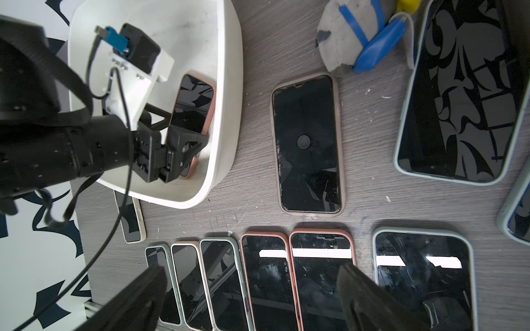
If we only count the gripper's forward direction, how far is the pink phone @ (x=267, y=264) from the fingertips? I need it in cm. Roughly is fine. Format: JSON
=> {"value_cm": 12}
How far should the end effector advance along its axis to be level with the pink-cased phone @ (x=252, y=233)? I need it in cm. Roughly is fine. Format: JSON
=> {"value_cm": 14}
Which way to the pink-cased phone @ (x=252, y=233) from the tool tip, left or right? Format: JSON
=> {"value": "left"}
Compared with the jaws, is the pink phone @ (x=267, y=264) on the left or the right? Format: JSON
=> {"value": "right"}
